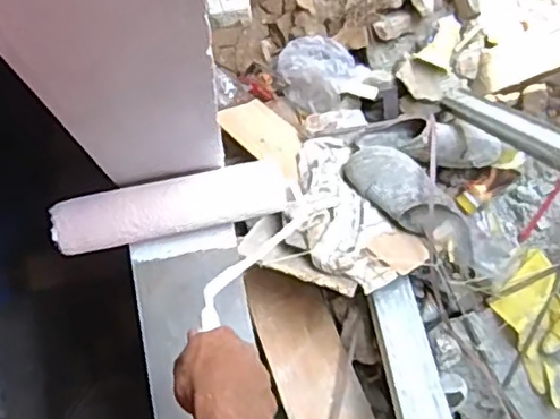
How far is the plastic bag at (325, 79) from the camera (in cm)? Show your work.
Edge pixels: (274, 75), (369, 75)
Physical span: about 19.8 cm
Span in pixels = 369 - 274 = 95 px
Focal length: about 700 px
Distance = focal length * physical span / span in pixels = 700 * 19.8 / 95 = 145.9 cm
